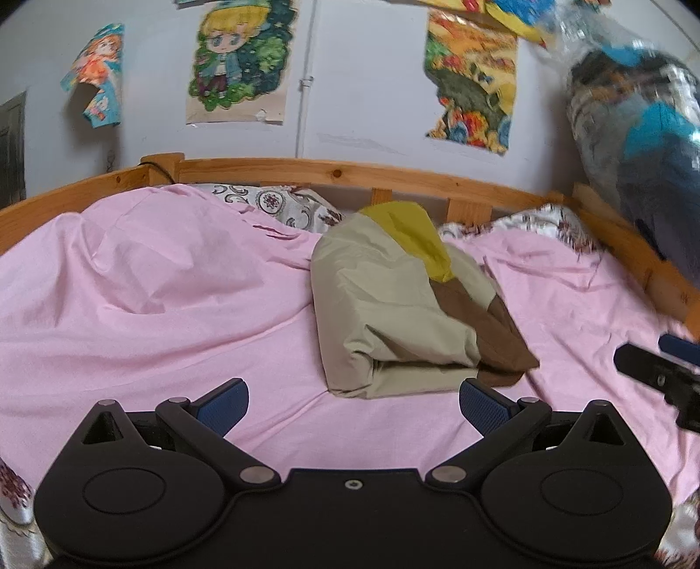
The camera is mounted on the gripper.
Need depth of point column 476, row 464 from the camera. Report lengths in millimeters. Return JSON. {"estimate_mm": 62}
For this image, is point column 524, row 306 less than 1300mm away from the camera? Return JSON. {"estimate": true}
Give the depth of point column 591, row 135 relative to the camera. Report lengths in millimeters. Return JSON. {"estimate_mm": 541}
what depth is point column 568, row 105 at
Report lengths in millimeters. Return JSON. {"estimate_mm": 631}
